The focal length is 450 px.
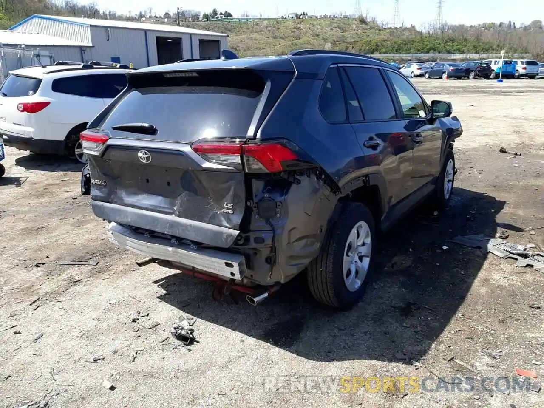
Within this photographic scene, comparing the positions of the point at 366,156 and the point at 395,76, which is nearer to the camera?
the point at 366,156

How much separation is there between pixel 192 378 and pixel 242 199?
3.97 ft

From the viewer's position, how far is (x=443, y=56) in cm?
5844

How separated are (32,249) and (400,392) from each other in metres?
4.15

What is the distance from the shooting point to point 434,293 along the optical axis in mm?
3932

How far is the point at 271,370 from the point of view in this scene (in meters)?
2.96

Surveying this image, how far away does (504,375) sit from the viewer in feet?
9.40

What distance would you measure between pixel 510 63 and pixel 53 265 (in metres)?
44.1

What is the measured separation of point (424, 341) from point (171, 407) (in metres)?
1.82

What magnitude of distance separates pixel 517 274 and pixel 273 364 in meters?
2.67

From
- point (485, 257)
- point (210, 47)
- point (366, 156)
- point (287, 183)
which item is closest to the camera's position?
point (287, 183)

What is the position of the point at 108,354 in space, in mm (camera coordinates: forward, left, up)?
(3141, 1152, -1060)

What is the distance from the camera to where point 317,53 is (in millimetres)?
3562

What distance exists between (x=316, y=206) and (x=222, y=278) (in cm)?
86

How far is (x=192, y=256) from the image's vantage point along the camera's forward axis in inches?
119

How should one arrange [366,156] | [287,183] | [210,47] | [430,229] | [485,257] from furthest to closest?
1. [210,47]
2. [430,229]
3. [485,257]
4. [366,156]
5. [287,183]

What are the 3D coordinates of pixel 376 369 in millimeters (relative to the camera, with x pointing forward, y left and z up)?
(2953, -690, -1095)

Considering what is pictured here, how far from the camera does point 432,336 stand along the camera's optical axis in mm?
3289

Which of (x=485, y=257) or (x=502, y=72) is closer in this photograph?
(x=485, y=257)

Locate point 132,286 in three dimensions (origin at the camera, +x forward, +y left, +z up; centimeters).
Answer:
(411, 128, -76)

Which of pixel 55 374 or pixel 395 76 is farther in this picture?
pixel 395 76

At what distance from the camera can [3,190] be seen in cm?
734

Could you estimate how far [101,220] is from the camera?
5863 millimetres
